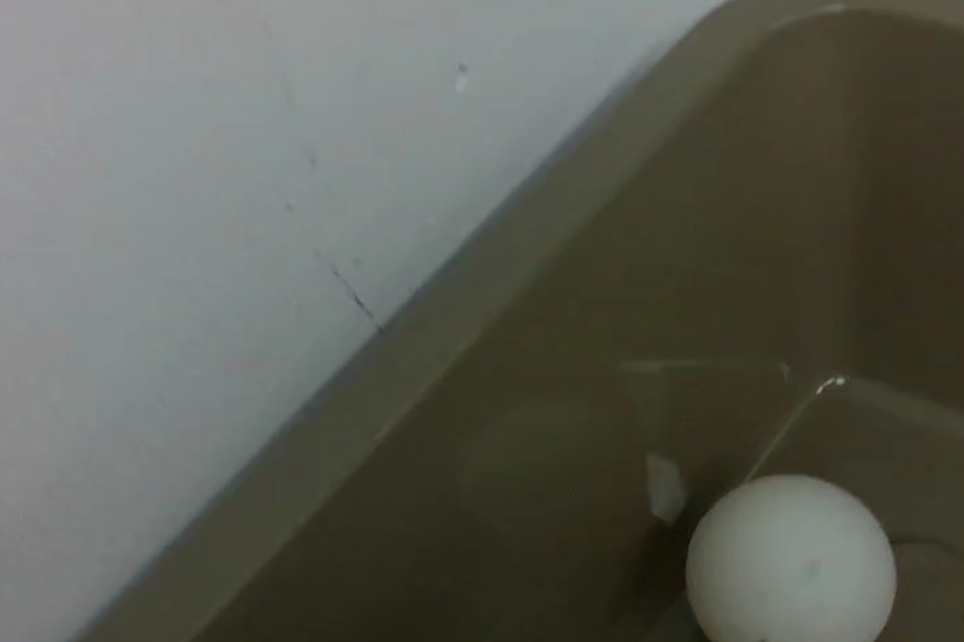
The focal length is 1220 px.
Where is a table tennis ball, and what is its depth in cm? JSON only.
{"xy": [788, 568], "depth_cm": 23.2}
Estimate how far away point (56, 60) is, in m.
0.146
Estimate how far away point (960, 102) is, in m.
0.231
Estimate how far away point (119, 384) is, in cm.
17.5
